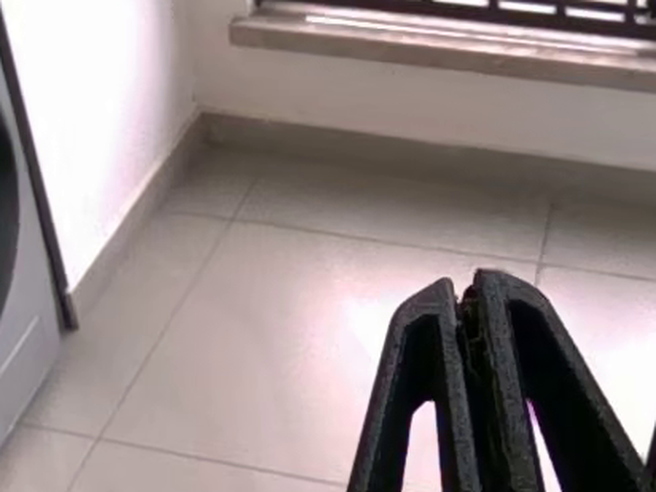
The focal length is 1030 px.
is the surface at (x=35, y=417) further away than 2.4 feet from cam
Reply YES or NO.
YES

is the surface at (x=196, y=177) further away than 4 feet from cam
Reply YES or NO.
YES

is the surface at (x=324, y=145) further away than 4 feet from cam
Reply YES or NO.
YES

is the surface at (x=249, y=75) further away than 3 feet from cam
Reply YES or NO.
YES

